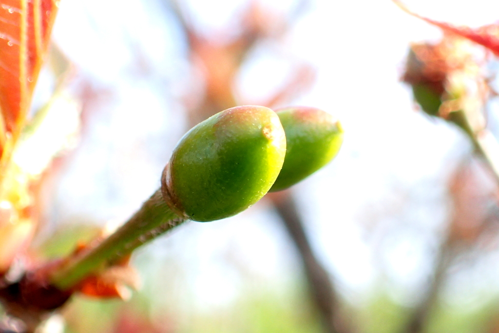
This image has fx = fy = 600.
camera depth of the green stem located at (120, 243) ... 5.4cm.
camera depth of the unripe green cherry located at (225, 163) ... 4.3cm.
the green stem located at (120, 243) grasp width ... 0.2cm.
